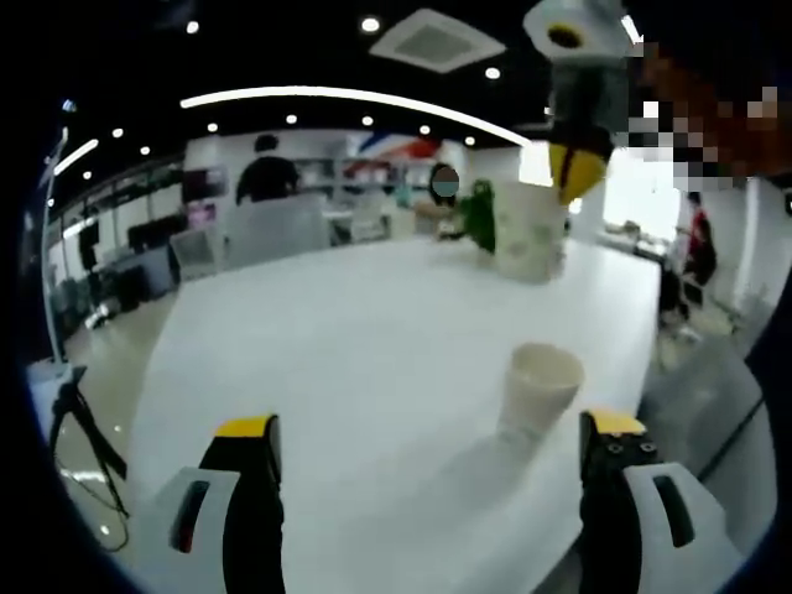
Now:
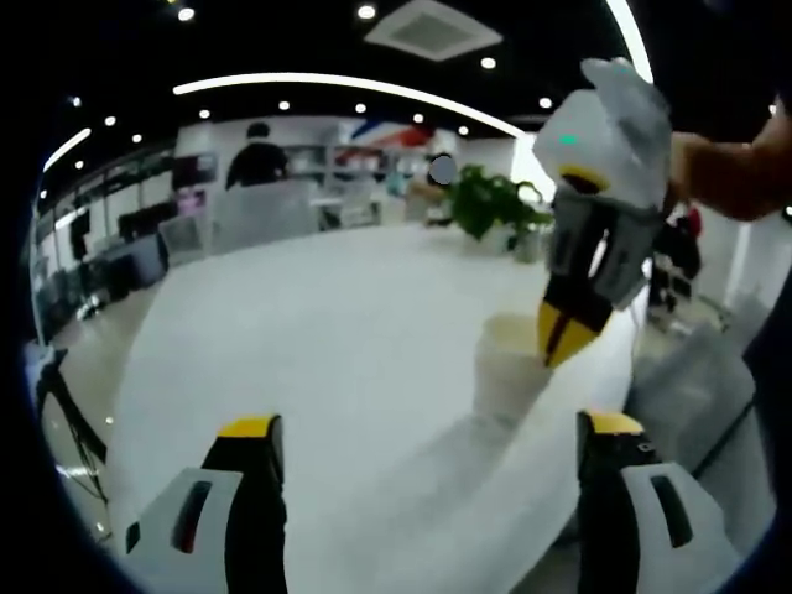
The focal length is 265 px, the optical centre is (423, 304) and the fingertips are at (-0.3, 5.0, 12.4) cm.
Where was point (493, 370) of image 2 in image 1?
[522, 385]
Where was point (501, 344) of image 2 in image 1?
[530, 364]
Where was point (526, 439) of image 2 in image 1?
[549, 455]
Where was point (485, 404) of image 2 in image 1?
[514, 418]
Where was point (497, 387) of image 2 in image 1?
[524, 402]
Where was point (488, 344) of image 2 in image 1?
[516, 363]
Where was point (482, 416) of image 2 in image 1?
[509, 431]
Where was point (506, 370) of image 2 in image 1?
[536, 385]
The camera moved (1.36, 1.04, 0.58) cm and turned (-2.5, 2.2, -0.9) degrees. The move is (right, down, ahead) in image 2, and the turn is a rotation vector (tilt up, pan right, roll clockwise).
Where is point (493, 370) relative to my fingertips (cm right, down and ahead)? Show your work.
Match in image 1: (522, 385)
Lens distortion: too large to triangulate
Estimated depth ≈ 19.9 cm
Right of the camera ≈ 5.5 cm
Down from the camera ≈ 5.2 cm
Offset = (right, down, depth) − fingertips = (5.5, 5.2, 19.9) − (-0.3, 5.0, 12.4) = (5.8, 0.2, 7.5) cm
Would closing now pinch that exact spot? no
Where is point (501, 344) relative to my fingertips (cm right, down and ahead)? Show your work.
Match in image 1: (530, 364)
Lens distortion: too large to triangulate
Estimated depth ≈ 22.1 cm
Right of the camera ≈ 6.8 cm
Down from the camera ≈ 3.5 cm
Offset = (right, down, depth) − fingertips = (6.8, 3.5, 22.1) − (-0.3, 5.0, 12.4) = (7.1, -1.5, 9.7) cm
Would closing now pinch that exact spot? no
